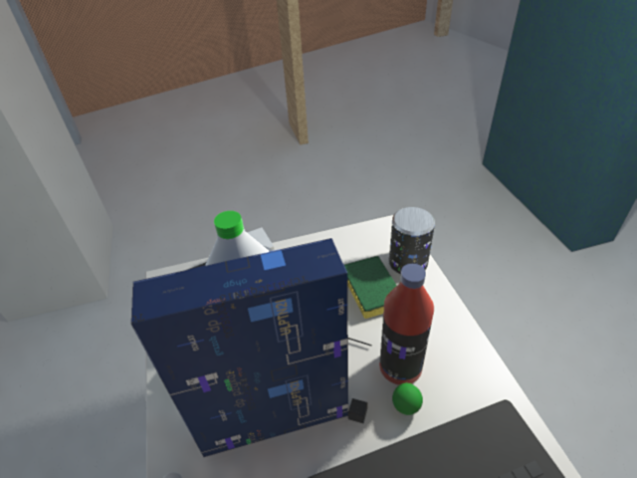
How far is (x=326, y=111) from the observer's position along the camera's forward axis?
274.9 cm

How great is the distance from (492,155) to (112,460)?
1945 millimetres

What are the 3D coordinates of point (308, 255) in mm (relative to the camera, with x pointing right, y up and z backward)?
(-11, -17, -462)

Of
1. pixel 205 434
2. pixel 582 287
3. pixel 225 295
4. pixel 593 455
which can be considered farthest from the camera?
pixel 582 287

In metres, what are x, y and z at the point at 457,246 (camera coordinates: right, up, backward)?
(0.565, -0.030, -1.838)

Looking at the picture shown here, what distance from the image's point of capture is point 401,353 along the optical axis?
61.9cm

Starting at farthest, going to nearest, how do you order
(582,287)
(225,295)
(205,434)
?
(582,287)
(205,434)
(225,295)

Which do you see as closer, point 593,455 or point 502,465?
point 502,465

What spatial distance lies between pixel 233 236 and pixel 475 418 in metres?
0.417

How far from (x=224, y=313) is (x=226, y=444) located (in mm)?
269

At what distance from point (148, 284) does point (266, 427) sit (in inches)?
10.98

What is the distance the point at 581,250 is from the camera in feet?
5.864

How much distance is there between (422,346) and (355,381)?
0.130 metres

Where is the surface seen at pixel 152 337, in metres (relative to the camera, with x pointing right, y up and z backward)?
(-0.157, -0.093, -0.428)

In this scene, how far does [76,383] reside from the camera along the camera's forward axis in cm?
146.1

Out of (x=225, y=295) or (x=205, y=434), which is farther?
(x=205, y=434)

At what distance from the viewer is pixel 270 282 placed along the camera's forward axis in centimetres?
43.7

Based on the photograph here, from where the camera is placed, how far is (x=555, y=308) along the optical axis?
158.8cm

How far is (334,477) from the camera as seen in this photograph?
574 mm

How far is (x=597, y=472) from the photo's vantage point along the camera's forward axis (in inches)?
46.94

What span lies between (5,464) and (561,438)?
157.0 cm

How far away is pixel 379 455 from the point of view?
0.591 m
